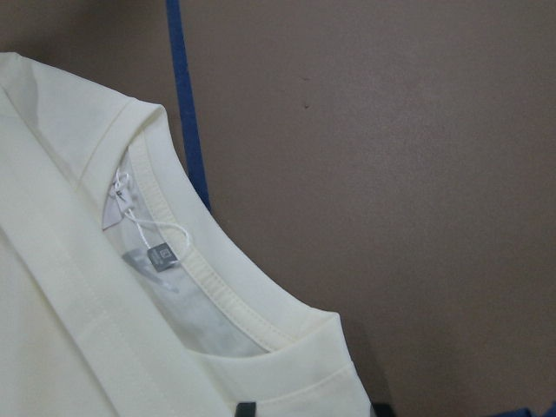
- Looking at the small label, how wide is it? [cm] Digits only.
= 1.3
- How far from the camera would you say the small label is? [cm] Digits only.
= 22.5
